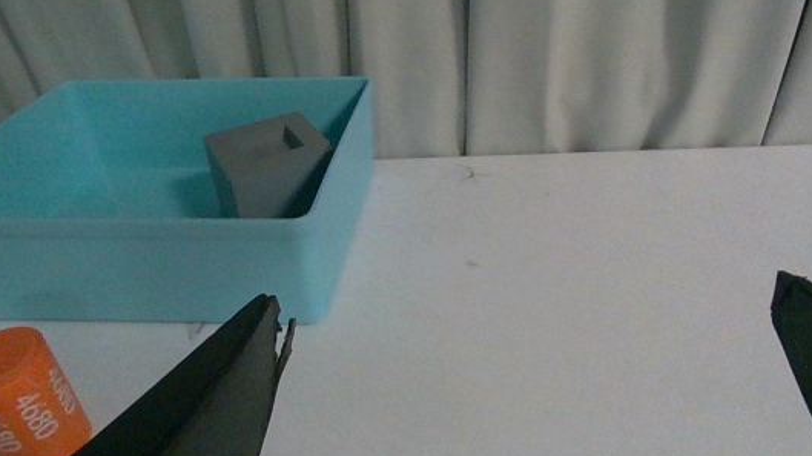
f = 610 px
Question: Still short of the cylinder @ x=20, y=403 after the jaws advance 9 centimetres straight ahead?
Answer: yes

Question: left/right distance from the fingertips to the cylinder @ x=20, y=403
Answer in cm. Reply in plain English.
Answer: That's 24.2 centimetres to the left.

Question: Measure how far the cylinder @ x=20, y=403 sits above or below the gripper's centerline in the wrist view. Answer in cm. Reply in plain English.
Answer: Jog 20.8 centimetres down.

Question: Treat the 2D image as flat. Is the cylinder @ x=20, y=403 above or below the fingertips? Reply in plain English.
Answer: The cylinder @ x=20, y=403 appears below the fingertips in the 2D image.

